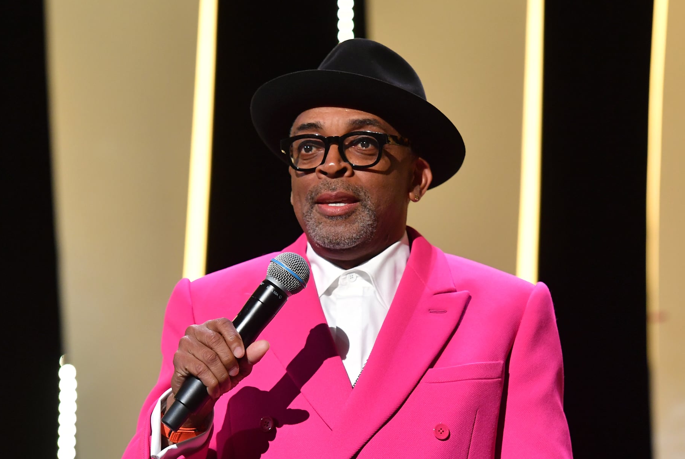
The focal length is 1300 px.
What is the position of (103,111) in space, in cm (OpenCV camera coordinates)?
(-88, -43, 481)

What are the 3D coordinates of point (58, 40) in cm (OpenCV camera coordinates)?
(-103, -69, 474)

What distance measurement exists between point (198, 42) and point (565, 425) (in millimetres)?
2479

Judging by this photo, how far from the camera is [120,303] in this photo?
4692 millimetres

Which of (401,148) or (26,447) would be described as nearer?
(401,148)

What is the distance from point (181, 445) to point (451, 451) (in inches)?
23.9

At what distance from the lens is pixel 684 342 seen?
478 cm

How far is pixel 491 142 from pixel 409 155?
1539 mm

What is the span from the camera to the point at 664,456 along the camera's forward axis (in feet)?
15.4

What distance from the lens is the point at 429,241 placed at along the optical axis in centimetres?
515

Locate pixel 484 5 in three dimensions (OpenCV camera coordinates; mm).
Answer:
(558, -880, 5122)

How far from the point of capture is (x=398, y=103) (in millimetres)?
3332

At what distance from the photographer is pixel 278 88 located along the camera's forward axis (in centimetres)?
347

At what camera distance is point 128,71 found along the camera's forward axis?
4.88 m

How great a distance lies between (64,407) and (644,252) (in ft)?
7.03

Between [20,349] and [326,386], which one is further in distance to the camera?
[20,349]

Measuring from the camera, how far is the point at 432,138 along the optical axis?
360 centimetres

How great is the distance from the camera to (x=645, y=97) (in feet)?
15.8

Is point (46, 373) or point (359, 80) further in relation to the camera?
point (46, 373)

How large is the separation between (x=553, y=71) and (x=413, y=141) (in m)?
1.51

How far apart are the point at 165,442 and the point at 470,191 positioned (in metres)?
2.60
